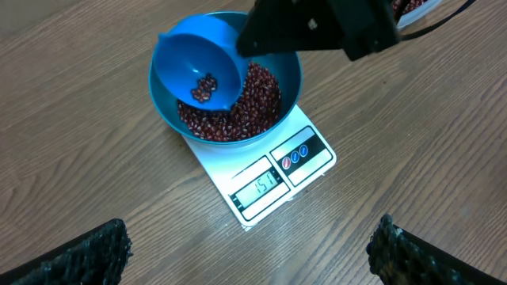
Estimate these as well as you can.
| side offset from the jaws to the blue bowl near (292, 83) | 4.5 cm right |
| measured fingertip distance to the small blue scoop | 19.3 cm |
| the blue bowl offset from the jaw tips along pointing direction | 23.1 cm |
